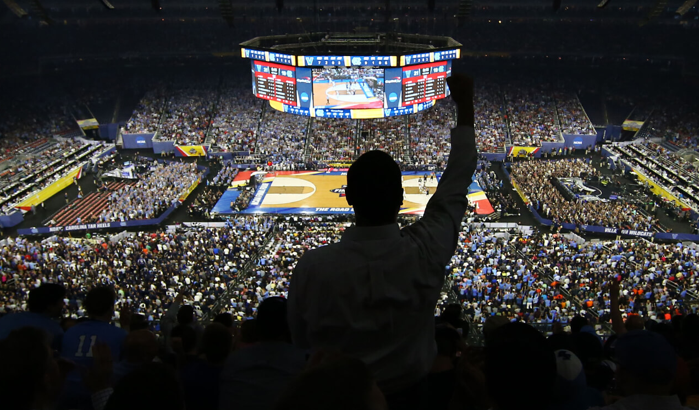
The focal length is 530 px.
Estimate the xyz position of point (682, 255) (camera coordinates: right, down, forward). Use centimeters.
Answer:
(1187, 179, 1845)

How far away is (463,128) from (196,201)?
2811 centimetres

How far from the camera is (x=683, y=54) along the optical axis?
42471 mm

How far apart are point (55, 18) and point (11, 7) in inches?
1132

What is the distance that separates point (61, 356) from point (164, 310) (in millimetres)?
10145

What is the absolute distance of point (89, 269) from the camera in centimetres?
1788

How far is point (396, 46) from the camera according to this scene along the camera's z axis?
31.1m

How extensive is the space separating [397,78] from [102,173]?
765 inches

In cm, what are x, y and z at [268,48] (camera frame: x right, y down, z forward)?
(-464, -902, 3070)

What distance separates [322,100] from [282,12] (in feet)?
77.8

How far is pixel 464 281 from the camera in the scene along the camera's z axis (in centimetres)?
1654

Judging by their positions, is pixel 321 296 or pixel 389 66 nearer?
pixel 321 296

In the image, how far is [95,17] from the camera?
47.9 metres

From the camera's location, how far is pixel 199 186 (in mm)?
32317

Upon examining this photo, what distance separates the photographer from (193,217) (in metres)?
27.5

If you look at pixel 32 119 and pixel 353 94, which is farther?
pixel 32 119

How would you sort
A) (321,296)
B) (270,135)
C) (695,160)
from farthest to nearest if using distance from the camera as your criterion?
(270,135)
(695,160)
(321,296)

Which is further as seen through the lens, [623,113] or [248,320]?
[623,113]

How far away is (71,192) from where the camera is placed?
30.8 meters

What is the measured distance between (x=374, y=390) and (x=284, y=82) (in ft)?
92.0

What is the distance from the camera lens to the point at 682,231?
24.1 m

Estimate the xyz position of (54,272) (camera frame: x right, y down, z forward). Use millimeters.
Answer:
(-9453, 2174, 17403)

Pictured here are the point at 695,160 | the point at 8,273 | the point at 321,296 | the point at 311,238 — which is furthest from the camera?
the point at 695,160
